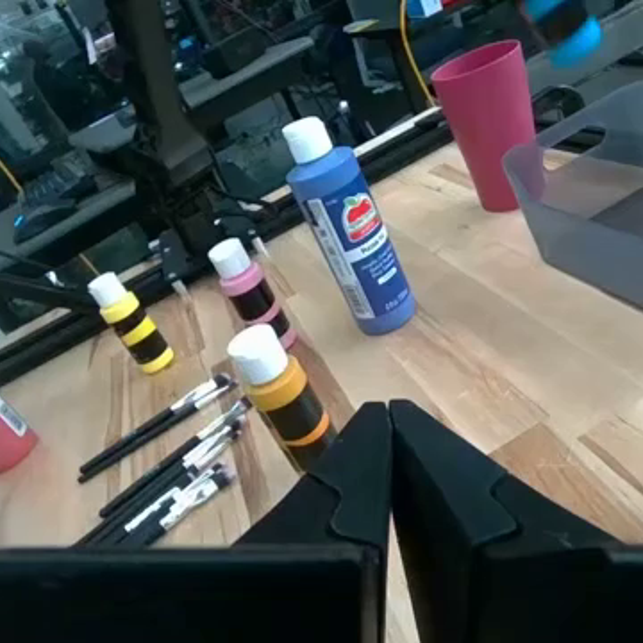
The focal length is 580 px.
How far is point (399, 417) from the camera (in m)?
0.096
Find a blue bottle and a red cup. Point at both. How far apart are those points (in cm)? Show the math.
Blue bottle: pixel (325, 179), depth ~ 38.4 cm
Red cup: pixel (481, 79), depth ~ 46.2 cm
Difference across the image ~ 15.8 cm
Depth difference = 46.2 - 38.4 = 7.8 cm
Distance = sqrt(difference across the image**2 + depth difference**2) = sqrt(15.8**2 + 7.8**2) = 17.6 cm
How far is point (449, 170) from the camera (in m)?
0.672
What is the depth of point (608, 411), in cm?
30.5
